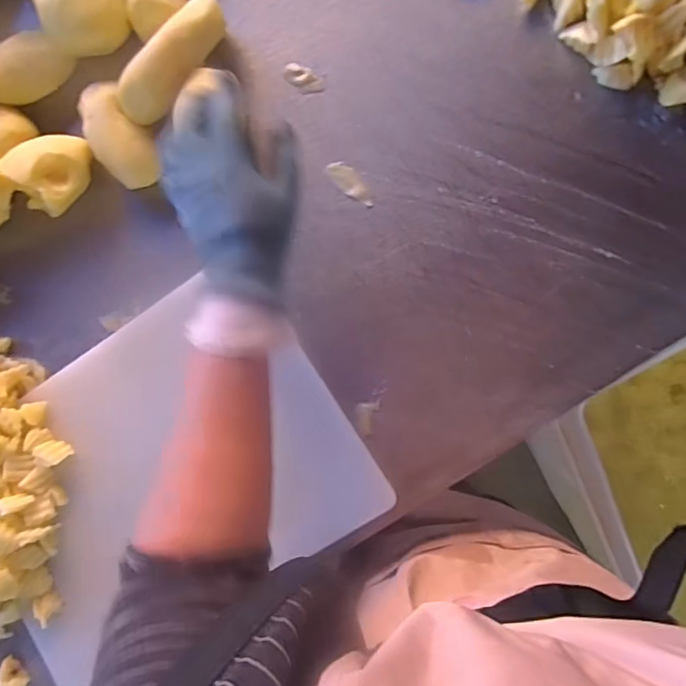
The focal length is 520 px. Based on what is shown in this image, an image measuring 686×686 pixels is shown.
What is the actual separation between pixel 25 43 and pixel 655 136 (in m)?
0.531

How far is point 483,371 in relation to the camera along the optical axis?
43.6 centimetres

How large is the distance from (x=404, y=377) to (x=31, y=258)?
1.196 feet

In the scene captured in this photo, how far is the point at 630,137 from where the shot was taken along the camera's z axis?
1.373ft

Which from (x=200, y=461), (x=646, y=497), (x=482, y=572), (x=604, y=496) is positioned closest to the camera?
(x=200, y=461)

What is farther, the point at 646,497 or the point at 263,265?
the point at 646,497

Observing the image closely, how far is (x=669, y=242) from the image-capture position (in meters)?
0.420

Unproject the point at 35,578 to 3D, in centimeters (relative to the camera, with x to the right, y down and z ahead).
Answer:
(-27.9, 21.1, 45.9)

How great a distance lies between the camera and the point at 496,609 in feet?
1.108

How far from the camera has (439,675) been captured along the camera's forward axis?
7.92 inches

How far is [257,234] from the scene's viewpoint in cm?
31.8

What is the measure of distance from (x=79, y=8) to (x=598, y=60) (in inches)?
16.58

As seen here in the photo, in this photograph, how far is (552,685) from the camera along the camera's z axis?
20.1 cm

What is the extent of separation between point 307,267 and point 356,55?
0.626ft

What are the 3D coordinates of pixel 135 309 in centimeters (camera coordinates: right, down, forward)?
(-19.1, -3.2, 45.9)

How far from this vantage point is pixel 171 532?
0.962 feet

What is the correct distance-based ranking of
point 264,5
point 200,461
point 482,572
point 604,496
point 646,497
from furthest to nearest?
1. point 646,497
2. point 604,496
3. point 264,5
4. point 482,572
5. point 200,461

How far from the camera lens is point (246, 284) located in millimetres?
317

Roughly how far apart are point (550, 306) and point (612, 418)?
1.442ft

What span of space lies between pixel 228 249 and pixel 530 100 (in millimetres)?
287

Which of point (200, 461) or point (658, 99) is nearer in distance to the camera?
point (200, 461)

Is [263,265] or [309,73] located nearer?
[263,265]

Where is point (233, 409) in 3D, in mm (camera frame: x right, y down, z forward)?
(-69, 40, 317)
